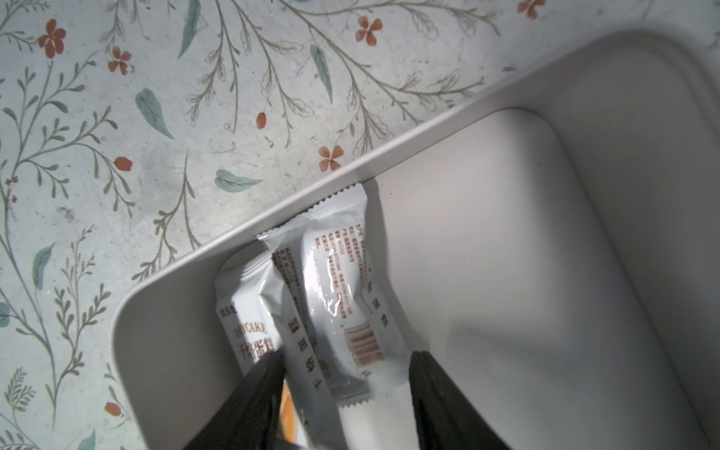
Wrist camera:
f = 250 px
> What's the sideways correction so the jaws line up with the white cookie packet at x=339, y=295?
The TCP must translate sideways to align with the white cookie packet at x=339, y=295, by 5 millimeters to the left.
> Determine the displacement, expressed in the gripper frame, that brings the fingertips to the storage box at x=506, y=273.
Reaching the storage box at x=506, y=273 means the fingers travel 74 millimeters to the right, 13 millimeters up and 34 millimeters forward.
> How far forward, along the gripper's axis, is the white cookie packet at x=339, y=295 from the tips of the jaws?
The forward offset of the white cookie packet at x=339, y=295 from the gripper's fingertips along the approach axis is 15 millimeters.
